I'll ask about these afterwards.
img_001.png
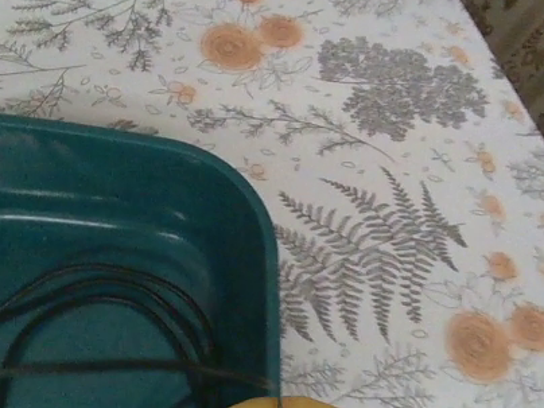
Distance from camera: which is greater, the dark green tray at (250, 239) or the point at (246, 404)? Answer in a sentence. Comparing the dark green tray at (250, 239) with the point at (246, 404), the object at greater depth is the dark green tray at (250, 239).
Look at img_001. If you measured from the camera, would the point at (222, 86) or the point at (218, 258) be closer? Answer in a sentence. Between the point at (218, 258) and the point at (222, 86), the nearer to the camera turns out to be the point at (218, 258).
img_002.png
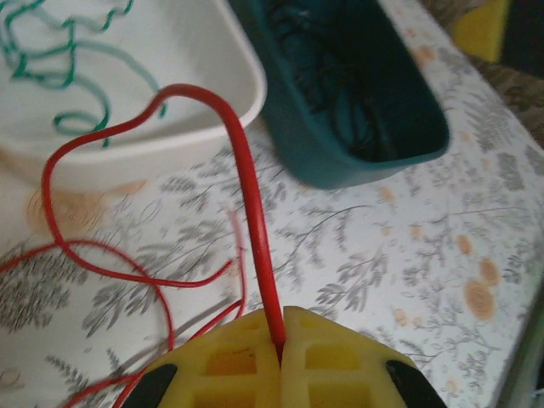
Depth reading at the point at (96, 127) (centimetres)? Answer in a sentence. From the lens, the point at (96, 127) is about 22.4 cm away.
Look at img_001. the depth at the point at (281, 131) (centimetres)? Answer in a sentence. The scene depth at the point at (281, 131) is 32.6 cm.
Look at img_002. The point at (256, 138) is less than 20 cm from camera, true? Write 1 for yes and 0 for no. 0
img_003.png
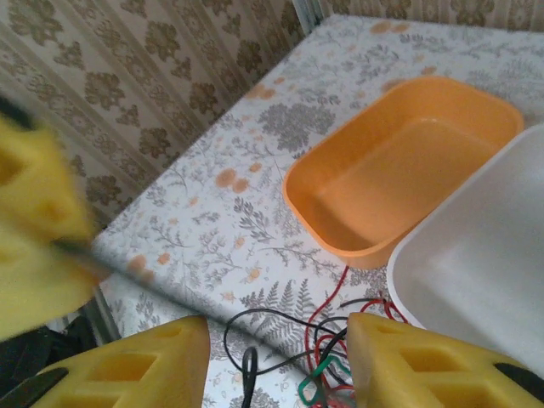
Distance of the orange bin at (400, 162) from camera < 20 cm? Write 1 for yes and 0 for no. 0
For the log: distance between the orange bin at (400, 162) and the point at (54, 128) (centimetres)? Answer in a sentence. In the real scene, the orange bin at (400, 162) and the point at (54, 128) are separated by 56.5 cm, point to point.
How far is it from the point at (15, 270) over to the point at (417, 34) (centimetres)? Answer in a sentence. distance from the point at (15, 270) to the point at (417, 34) is roughly 65.0 cm
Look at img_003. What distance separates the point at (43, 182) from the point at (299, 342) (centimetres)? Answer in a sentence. The 3D distance between the point at (43, 182) and the point at (299, 342) comes to 33.3 cm.
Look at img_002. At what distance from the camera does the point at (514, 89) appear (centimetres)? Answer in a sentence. The camera sees the point at (514, 89) at a depth of 55.6 cm.
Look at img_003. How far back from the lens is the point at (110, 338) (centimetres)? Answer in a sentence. As far as I can tell, the point at (110, 338) is 45.7 cm from the camera.
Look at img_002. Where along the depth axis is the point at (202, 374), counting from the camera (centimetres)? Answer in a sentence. The camera is separated from the point at (202, 374) by 6.2 cm.
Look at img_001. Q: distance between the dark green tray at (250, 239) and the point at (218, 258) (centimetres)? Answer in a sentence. The distance separating the dark green tray at (250, 239) and the point at (218, 258) is roughly 3.8 cm.
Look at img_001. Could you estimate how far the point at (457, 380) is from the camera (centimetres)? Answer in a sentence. The point at (457, 380) has a depth from the camera of 27.7 cm.
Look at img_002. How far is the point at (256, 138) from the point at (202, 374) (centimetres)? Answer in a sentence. The point at (256, 138) and the point at (202, 374) sit about 24.0 cm from each other.
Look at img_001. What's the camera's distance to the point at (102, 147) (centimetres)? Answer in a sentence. The point at (102, 147) appears at a camera distance of 21.9 cm.
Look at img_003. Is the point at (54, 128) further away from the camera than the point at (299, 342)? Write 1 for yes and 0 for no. 1
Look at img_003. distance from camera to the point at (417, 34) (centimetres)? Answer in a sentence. From where the picture was taken, the point at (417, 34) is about 55.9 cm away.
